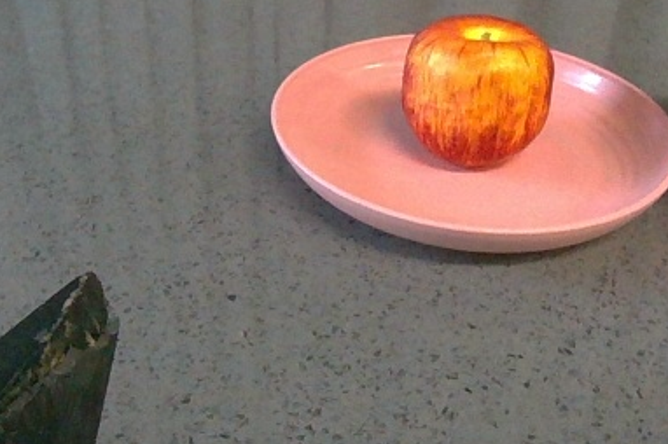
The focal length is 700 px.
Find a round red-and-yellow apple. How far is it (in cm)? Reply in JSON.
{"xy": [478, 72], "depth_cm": 29.3}
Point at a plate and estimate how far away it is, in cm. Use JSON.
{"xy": [602, 159], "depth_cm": 33.1}
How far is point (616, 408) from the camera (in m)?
0.219
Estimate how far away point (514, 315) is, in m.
0.255
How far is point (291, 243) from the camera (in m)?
0.290
